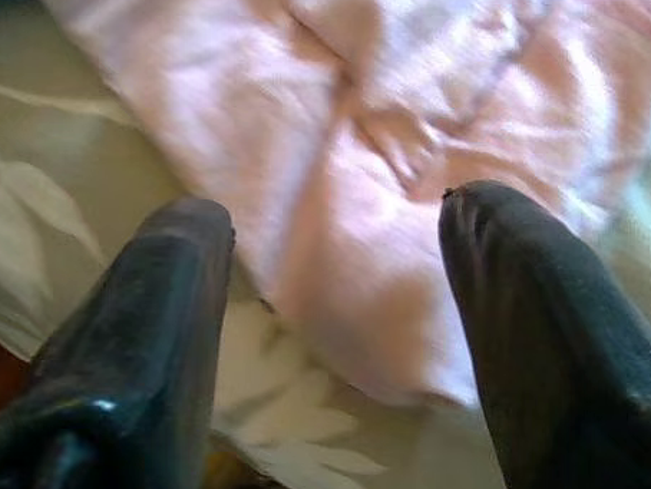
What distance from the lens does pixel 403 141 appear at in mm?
127

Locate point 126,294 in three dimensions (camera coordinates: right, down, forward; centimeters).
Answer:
(-2.2, 0.6, 6.3)

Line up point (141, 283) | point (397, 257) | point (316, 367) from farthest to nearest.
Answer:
point (316, 367) → point (397, 257) → point (141, 283)

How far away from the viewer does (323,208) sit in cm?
12.6

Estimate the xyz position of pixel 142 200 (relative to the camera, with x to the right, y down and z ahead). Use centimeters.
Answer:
(-4.9, -1.2, 15.3)

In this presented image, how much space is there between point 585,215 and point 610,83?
32 mm

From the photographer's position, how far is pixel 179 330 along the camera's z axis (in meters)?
0.061

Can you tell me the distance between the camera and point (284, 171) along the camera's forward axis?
0.130 m

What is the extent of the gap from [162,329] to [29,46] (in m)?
0.136

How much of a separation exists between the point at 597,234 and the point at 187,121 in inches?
3.84

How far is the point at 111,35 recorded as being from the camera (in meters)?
0.145

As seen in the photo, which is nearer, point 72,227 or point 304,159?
point 304,159

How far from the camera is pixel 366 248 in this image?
0.396 ft

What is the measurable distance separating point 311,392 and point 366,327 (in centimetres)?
3.8

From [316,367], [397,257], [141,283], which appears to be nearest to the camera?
[141,283]

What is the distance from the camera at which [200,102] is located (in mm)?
138

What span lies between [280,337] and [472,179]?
0.201 feet

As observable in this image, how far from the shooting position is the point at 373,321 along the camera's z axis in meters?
0.117

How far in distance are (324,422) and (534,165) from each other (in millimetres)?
83

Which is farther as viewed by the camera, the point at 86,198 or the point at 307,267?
the point at 86,198

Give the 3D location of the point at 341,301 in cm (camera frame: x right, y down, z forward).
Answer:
(0.3, 1.2, 12.1)

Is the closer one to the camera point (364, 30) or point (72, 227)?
point (364, 30)

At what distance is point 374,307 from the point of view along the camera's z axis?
0.386 ft
